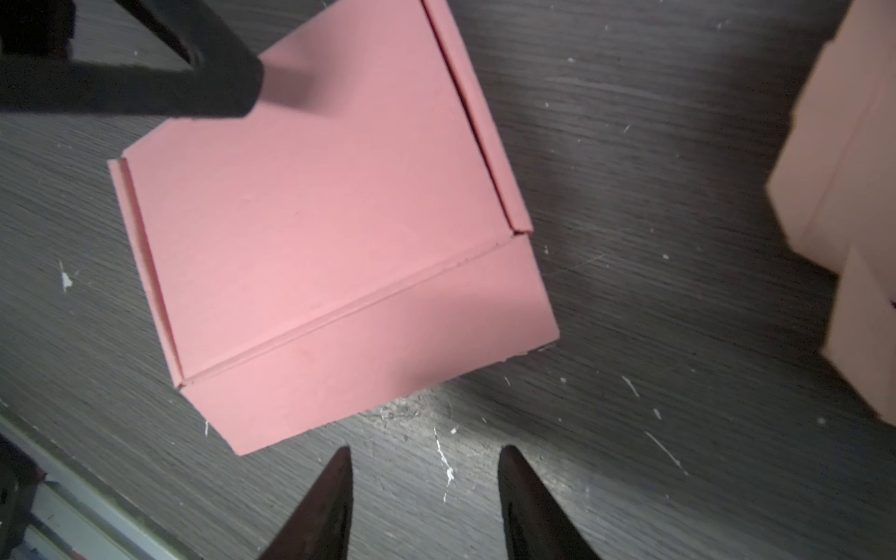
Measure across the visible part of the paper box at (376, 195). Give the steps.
Real span ≈ 14.9 cm
Edges: (143, 281), (503, 149)
Span in the image = sqrt((503 - 143)^2 + (281 - 149)^2) = 383 px
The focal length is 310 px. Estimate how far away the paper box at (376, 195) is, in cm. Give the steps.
Depth = focal length * real span / span in the image = 310 * 14.9 / 383 = 12.1 cm
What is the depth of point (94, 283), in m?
0.20
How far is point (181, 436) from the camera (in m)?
0.18
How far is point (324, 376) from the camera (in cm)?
11.9
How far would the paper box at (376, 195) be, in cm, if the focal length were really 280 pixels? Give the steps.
Depth = focal length * real span / span in the image = 280 * 14.9 / 383 = 10.9 cm
